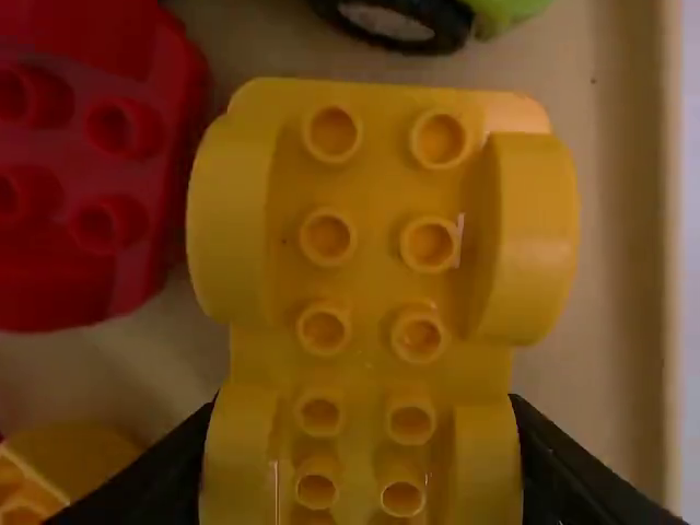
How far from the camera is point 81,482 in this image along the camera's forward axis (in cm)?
8.8

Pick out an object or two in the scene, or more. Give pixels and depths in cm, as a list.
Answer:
- tray (642, 275): 9.3 cm

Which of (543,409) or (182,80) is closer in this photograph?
(182,80)

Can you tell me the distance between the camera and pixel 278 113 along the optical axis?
6.2 cm

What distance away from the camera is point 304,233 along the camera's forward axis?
0.062 metres

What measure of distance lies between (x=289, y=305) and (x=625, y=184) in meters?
0.073

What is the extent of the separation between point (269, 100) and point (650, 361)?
0.100 meters

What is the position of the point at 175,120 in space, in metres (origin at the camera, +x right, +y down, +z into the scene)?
(-0.030, -0.024, 0.069)

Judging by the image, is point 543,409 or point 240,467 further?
point 543,409

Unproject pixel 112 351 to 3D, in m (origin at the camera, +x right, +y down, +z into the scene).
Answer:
(-0.062, 0.021, 0.105)

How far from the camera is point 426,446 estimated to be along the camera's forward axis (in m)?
0.075

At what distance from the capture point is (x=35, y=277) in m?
0.066

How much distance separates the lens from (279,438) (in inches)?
2.88

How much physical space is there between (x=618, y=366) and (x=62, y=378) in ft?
0.451

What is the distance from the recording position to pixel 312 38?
0.082 m

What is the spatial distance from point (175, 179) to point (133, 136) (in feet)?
0.034

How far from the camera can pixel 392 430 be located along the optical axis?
0.233 feet

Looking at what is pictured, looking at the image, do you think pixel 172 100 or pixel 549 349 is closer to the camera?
pixel 172 100
